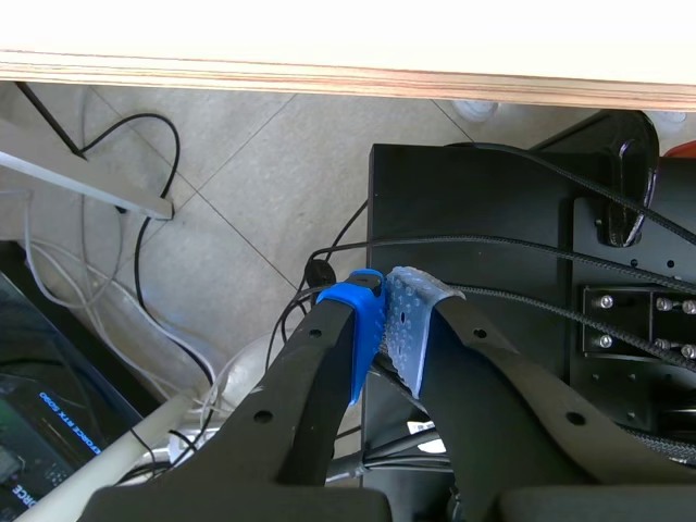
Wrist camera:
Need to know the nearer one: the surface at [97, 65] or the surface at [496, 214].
surface at [97, 65]

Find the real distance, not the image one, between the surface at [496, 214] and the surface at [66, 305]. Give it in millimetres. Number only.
764

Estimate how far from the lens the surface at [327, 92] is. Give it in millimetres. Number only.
115

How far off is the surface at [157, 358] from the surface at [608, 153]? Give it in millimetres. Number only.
786

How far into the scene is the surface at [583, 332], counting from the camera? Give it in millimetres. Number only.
331

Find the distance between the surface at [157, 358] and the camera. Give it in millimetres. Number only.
808

